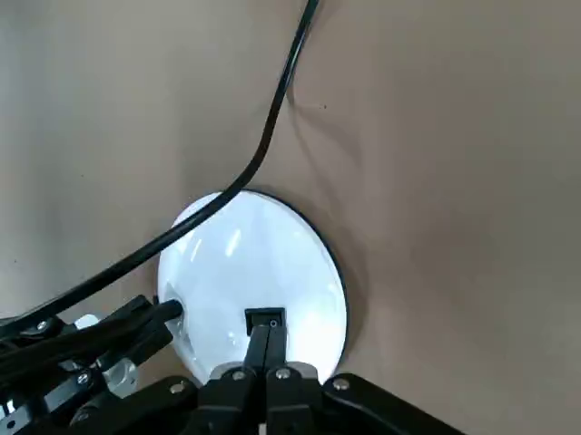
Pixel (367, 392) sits 0.098 metres from the camera.
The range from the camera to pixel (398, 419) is 0.087 metres.
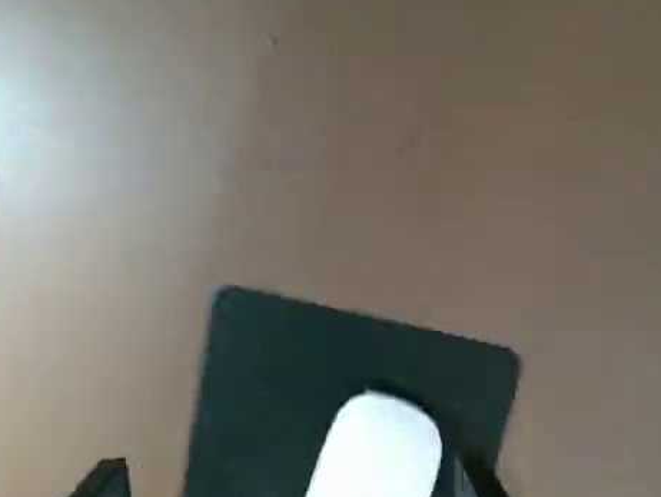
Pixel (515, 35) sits 0.268 metres from the camera.
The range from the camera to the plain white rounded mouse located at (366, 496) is 0.261 metres.
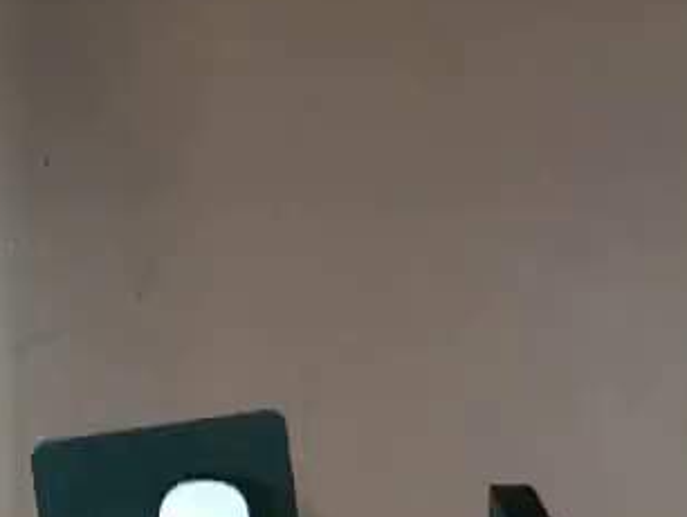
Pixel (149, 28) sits 0.543 metres from the camera.
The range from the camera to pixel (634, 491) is 0.599 metres.
